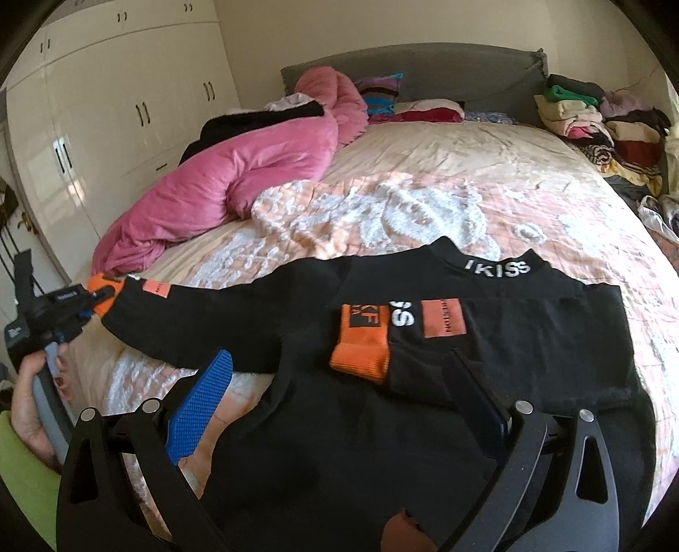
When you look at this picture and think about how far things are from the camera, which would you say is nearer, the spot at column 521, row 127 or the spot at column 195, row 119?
The spot at column 521, row 127.
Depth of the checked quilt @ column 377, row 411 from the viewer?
I don't see the checked quilt anywhere in the frame.
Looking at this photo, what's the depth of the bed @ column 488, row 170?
58.7 cm.
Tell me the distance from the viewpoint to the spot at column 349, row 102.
137.1 cm.
